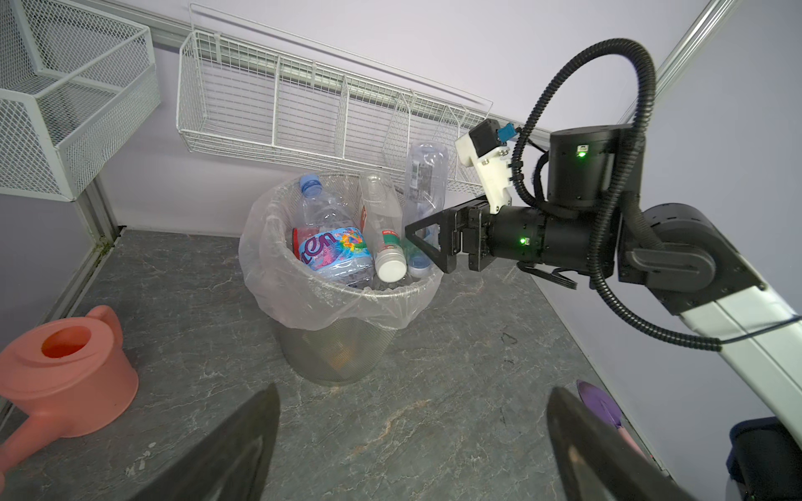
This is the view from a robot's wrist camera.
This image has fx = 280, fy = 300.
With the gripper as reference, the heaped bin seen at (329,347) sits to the left.
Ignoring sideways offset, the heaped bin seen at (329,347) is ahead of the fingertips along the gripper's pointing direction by 25.7 centimeters.
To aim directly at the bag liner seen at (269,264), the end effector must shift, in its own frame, down.
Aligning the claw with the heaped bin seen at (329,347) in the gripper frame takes 11.1 centimeters left and 23.0 centimeters down.
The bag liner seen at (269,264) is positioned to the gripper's left.
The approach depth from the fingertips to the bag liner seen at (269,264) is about 22.8 centimeters.
